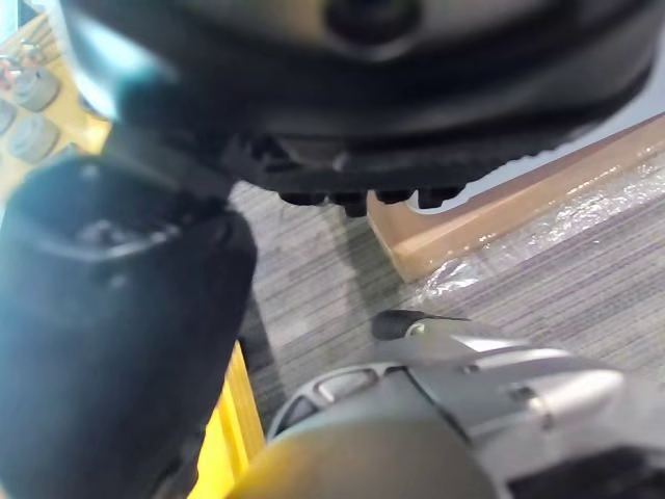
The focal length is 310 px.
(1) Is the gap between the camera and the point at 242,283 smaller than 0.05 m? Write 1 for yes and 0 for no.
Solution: 0
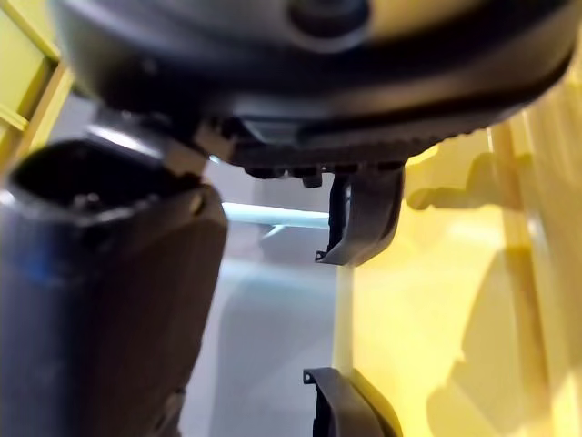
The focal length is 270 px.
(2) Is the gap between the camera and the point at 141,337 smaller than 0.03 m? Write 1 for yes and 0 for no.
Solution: 0
